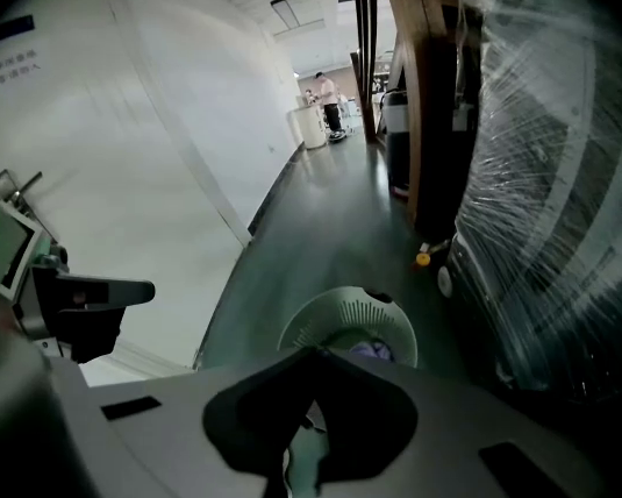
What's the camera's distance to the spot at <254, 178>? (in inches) 60.5
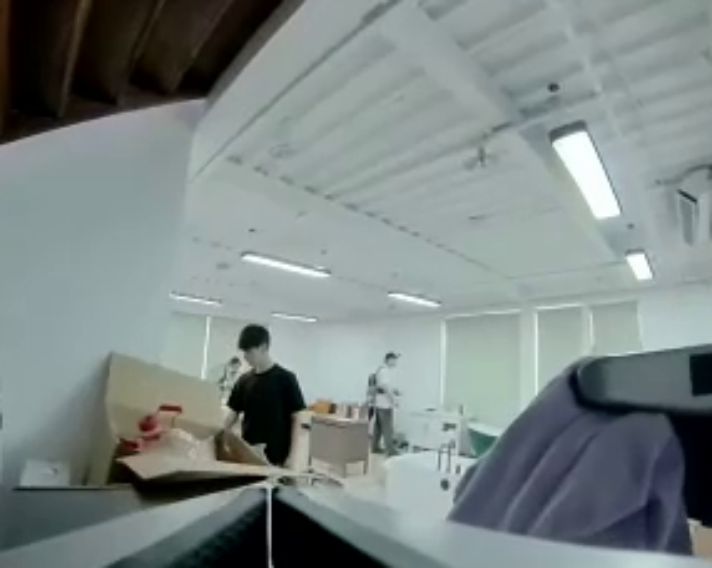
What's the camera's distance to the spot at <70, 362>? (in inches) 48.0
